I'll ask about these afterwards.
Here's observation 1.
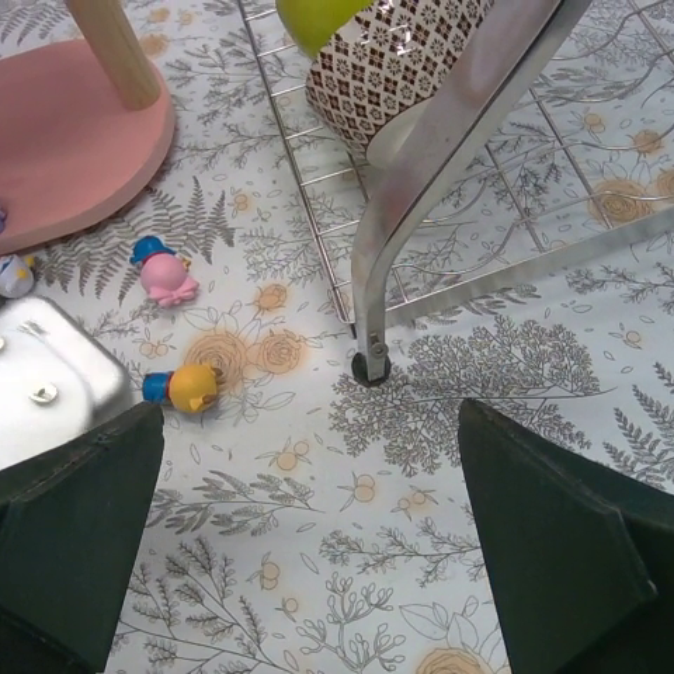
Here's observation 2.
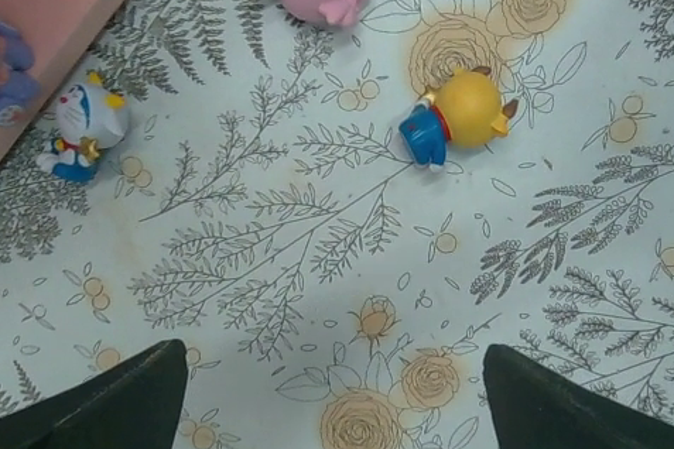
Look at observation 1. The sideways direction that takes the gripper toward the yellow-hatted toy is left.
